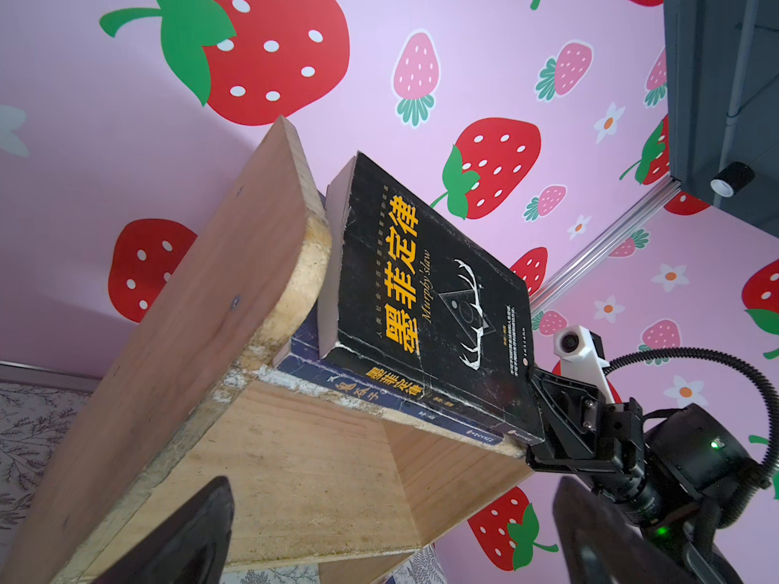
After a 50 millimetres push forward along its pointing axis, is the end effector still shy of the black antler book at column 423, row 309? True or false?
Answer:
true
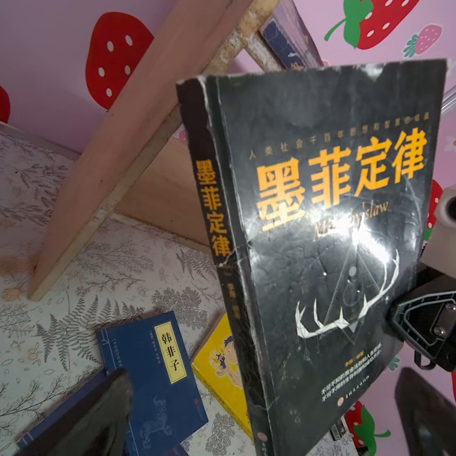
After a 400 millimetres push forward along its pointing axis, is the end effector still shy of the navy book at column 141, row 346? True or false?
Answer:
false
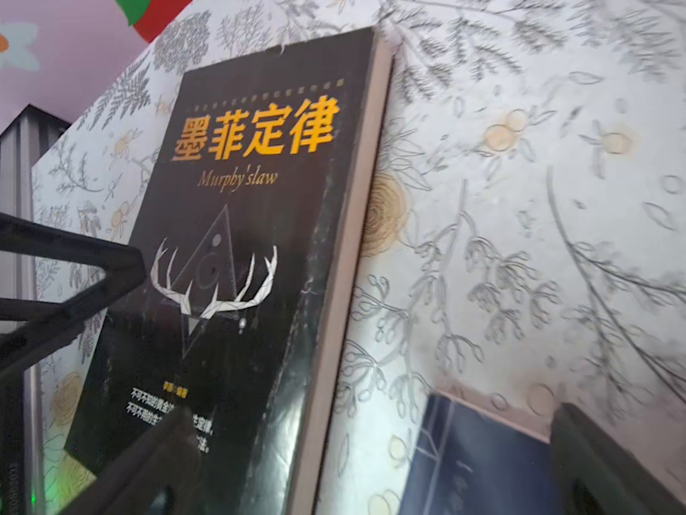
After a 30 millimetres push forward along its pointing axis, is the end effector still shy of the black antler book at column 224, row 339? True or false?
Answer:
true
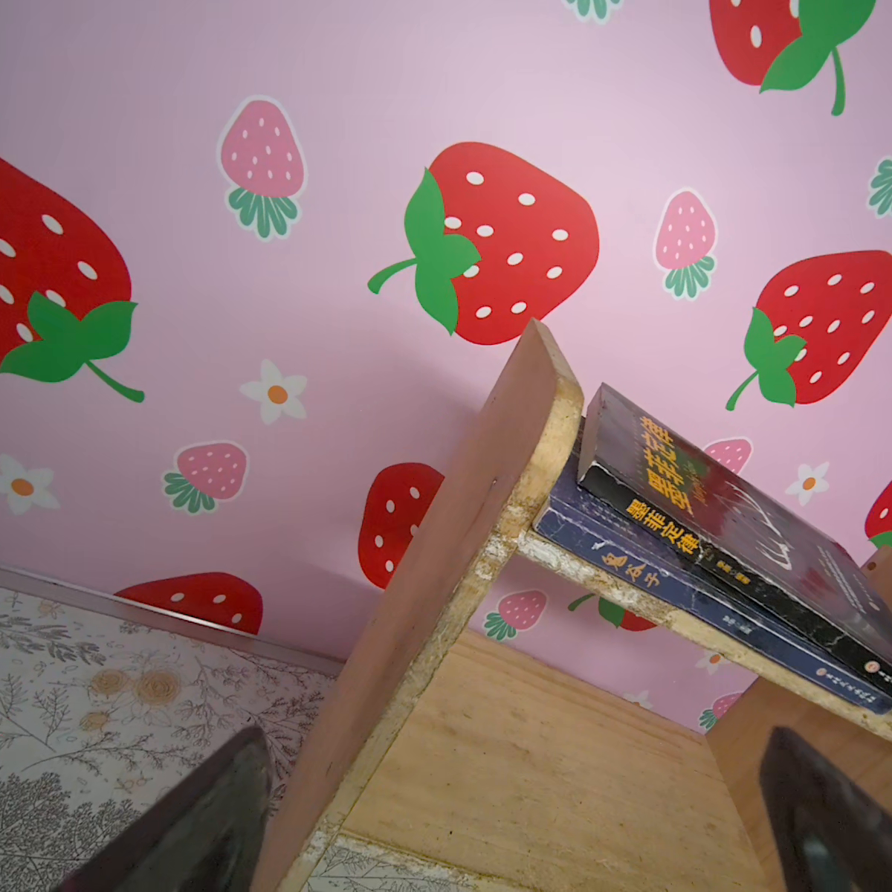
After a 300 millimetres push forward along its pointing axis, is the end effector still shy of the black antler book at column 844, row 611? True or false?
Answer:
false
